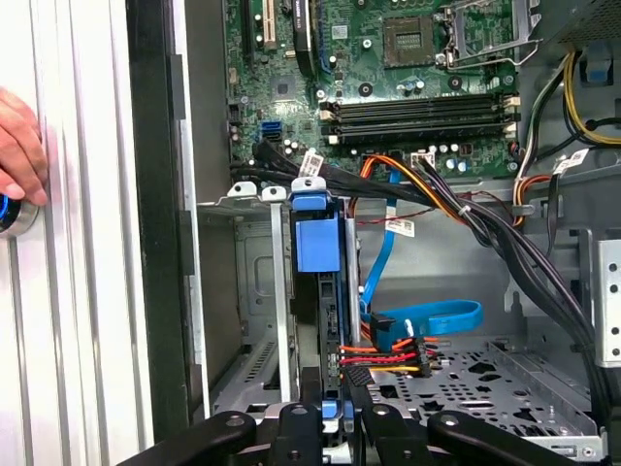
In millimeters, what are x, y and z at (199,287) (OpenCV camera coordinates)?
(-54, 25, 191)

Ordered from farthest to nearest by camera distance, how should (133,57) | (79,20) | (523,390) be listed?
(79,20), (523,390), (133,57)

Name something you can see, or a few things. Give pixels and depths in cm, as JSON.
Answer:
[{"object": "cage walls", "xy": [280, 301], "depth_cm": 20.0}]

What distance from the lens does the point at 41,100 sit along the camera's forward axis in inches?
14.71

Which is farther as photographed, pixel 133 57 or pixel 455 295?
pixel 455 295

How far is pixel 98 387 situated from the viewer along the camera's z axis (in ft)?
1.232

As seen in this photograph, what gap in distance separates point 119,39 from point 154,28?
0.754 feet

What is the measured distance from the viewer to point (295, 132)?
33.5cm

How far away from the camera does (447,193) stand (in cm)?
27.3

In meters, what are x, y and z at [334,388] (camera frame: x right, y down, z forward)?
(0.014, 0.079, 0.199)

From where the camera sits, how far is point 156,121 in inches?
7.22

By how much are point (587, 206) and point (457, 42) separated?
17.1 cm

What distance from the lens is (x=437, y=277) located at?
34.7 cm

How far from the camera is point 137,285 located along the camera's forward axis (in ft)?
1.212

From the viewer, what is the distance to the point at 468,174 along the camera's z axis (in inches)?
12.86

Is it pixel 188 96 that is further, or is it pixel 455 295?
pixel 455 295

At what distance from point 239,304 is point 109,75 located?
0.829 ft

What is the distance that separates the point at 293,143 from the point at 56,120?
24.1 centimetres
